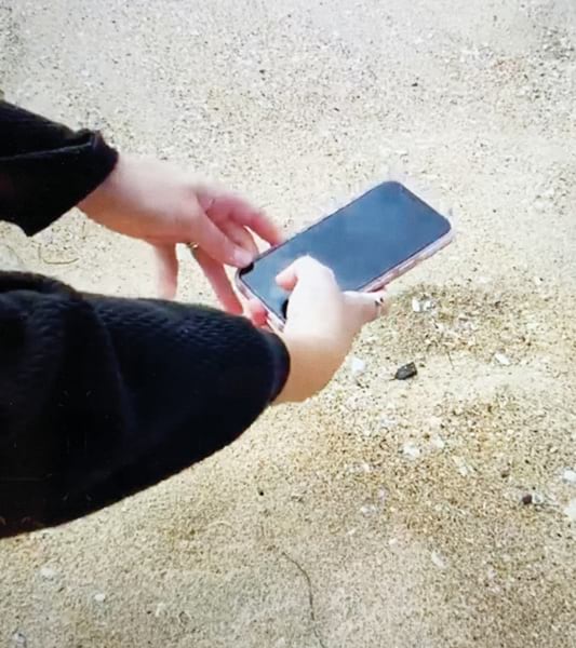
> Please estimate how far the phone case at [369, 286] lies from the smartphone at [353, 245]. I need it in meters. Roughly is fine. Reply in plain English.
Close to 0.03m.
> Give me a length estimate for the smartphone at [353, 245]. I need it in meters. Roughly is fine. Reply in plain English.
About 0.14m, I think.
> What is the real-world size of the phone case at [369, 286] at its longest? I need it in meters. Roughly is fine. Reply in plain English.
Best guess, 0.14m.
